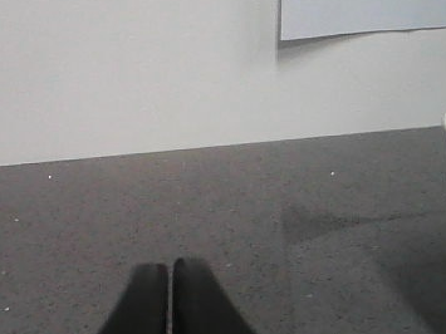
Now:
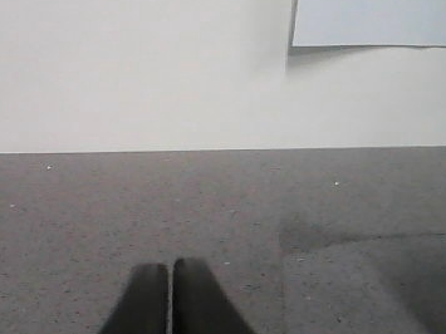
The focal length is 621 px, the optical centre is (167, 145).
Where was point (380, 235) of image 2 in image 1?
[376, 225]
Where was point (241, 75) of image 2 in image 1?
[233, 72]
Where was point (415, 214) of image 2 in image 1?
[410, 201]
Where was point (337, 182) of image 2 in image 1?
[333, 173]
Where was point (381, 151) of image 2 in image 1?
[375, 136]
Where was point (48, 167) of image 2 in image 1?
[49, 177]
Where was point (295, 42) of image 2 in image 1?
[284, 35]
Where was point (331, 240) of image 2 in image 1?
[329, 234]
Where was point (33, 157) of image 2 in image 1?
[34, 167]
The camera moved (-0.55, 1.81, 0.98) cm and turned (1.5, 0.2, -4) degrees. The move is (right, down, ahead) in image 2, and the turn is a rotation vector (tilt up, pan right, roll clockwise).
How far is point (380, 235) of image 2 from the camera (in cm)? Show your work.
Match in image 1: (376, 225)
Lens distortion: small
With the camera's turn undone = (376, 225) rotated by (-1.5, -0.2, 4) degrees = (368, 256)
Shift in y = 256 - 235 = 21 px
Pixels from centre = 256 - 145 = 111 px
Depth = (focal length * move down - pixels from centre * move ahead) / shift = (621 * 1.81 - 111 * 0.98) / 21 = (1124.01 - 108.78) / 21 = 1015.23 / 21 = 48.3 cm
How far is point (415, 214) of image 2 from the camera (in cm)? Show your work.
Match in image 1: (410, 201)
Lens distortion: small
With the camera's turn undone = (410, 201) rotated by (-1.5, -0.2, 4) degrees = (403, 234)
Shift in y = 234 - 214 = 20 px
Pixels from centre = 234 - 145 = 89 px
Depth = (focal length * move down - pixels from centre * move ahead) / shift = (621 * 1.81 - 89 * 0.98) / 20 = (1124.01 - 87.22) / 20 = 1036.79 / 20 = 51.8 cm
